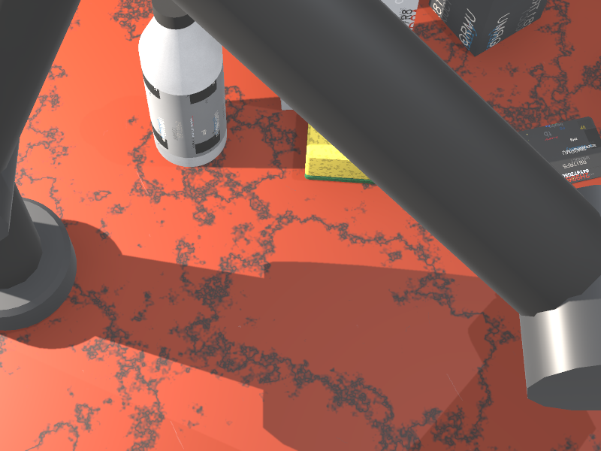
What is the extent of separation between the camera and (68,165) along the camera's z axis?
83.2cm

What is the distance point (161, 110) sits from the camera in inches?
30.14

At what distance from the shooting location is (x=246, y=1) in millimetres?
393

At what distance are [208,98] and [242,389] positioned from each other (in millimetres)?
209

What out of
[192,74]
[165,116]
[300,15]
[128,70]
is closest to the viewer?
[300,15]

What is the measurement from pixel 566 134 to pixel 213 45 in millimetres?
307

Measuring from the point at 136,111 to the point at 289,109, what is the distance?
0.123 m

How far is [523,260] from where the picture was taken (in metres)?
0.431

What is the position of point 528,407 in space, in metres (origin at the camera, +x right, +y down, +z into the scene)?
(0.163, 0.130, 0.763)

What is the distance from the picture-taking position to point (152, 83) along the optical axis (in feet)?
2.426

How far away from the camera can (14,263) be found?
72.3 centimetres

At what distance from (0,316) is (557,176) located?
17.63 inches

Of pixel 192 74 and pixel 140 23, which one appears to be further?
pixel 140 23

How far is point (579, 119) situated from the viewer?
0.865m

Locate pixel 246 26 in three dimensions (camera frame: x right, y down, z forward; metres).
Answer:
(-0.020, -0.074, 0.398)

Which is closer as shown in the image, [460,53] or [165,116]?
[165,116]

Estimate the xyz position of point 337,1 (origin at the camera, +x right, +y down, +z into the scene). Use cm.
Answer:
(1.4, -8.4, 39.9)

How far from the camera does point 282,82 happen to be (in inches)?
16.19

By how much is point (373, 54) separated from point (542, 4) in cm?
52.7

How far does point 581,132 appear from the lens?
86.0 centimetres

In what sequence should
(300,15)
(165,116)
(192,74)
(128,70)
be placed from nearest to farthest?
1. (300,15)
2. (192,74)
3. (165,116)
4. (128,70)

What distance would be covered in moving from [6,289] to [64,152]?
0.136 m
